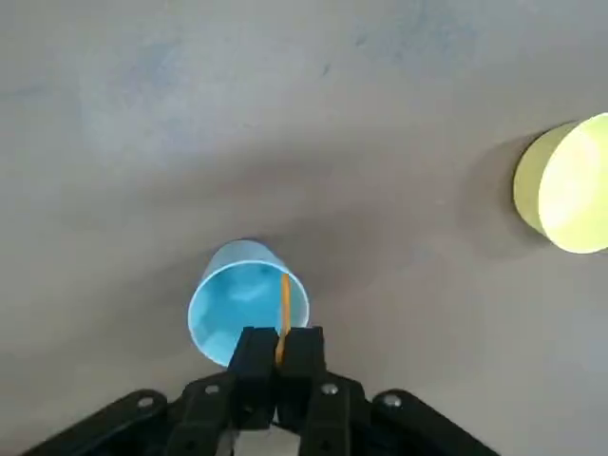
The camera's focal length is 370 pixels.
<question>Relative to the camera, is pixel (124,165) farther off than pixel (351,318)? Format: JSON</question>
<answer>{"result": false}</answer>
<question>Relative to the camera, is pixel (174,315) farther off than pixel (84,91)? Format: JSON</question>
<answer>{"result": true}</answer>
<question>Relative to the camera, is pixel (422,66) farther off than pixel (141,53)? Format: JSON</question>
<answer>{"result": true}</answer>
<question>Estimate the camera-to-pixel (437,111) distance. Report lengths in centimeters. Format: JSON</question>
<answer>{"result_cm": 30.6}</answer>
